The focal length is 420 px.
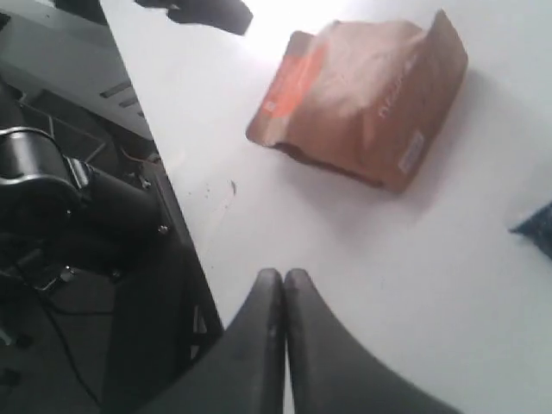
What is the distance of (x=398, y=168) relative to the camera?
11.94 inches

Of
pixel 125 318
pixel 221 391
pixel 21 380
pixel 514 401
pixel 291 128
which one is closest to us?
pixel 221 391

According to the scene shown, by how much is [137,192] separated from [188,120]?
132mm

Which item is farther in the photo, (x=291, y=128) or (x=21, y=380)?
(x=21, y=380)

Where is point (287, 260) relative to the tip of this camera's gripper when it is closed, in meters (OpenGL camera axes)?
(0.009, -0.028, -0.244)

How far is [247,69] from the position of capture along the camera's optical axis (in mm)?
510

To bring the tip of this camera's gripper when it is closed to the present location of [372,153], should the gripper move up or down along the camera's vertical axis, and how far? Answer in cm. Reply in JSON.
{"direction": "up", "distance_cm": 5.8}

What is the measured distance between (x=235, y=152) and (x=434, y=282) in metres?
0.25

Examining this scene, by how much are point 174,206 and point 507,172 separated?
32.3 cm

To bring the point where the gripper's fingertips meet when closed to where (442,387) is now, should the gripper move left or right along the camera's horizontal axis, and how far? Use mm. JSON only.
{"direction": "right", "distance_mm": 101}

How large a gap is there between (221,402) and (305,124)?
29.3cm

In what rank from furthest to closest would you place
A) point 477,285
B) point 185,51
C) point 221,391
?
point 185,51 → point 477,285 → point 221,391

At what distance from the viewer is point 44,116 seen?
7.967ft

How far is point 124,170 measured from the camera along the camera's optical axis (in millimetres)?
2104

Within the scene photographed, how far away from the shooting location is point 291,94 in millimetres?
377

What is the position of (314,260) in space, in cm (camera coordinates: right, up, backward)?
(3.2, -5.9, -34.9)

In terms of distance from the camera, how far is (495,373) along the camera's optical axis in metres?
0.25

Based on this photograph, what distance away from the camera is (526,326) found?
251 mm

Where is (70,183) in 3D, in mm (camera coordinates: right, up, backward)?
(-175, 5, -366)

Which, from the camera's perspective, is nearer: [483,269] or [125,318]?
[483,269]

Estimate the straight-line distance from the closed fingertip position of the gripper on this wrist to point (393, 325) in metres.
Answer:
0.20

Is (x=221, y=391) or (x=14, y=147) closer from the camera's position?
(x=221, y=391)

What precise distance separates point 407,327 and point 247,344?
23.7 centimetres

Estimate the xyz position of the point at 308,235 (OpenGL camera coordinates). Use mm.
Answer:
(29, -40, -363)

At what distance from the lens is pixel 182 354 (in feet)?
1.22

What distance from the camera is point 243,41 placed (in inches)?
21.14
